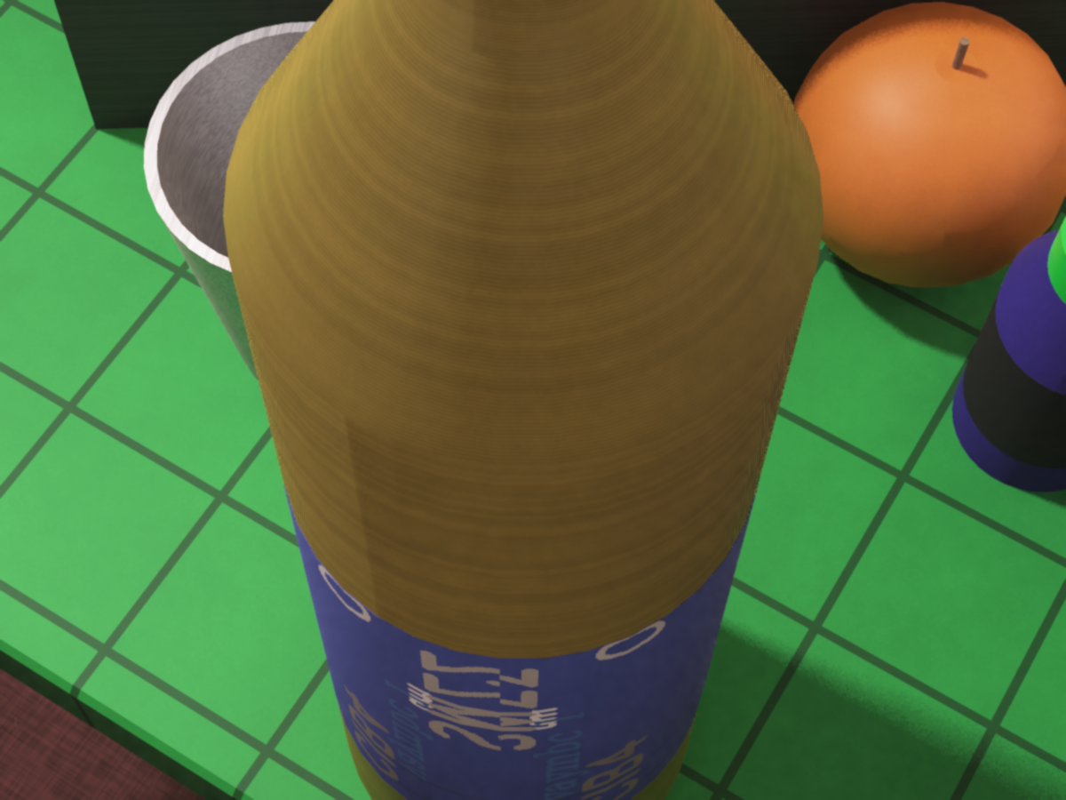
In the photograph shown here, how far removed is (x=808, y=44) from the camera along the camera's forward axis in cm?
54.8

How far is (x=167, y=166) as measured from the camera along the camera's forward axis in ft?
1.55

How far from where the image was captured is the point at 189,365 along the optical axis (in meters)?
0.53

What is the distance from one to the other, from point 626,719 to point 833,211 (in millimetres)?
183

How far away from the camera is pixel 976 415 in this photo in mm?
508

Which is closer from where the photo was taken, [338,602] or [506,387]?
[506,387]

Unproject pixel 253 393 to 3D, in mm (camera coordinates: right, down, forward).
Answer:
(-77, -2, 530)

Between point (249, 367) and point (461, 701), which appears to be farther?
point (249, 367)

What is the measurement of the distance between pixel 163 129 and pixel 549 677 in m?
0.20

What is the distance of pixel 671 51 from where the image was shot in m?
0.24

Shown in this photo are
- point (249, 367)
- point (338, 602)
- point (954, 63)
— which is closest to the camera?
point (338, 602)

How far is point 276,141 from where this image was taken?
26.5 cm

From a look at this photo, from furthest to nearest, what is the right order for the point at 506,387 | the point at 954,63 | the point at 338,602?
the point at 954,63 > the point at 338,602 > the point at 506,387

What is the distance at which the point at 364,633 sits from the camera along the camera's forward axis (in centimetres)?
35.0

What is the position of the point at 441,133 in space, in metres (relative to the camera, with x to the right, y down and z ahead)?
(-0.011, -0.033, 0.237)

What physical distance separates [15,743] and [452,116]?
974 millimetres

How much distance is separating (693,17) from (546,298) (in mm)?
40

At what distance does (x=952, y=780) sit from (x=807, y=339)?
129mm

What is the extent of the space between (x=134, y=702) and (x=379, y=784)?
77 mm

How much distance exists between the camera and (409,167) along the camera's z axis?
242 millimetres

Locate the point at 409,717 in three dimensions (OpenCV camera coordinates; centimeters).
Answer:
(-2.4, 6.2, 37.8)

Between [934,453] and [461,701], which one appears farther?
[934,453]

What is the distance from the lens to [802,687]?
0.49 meters
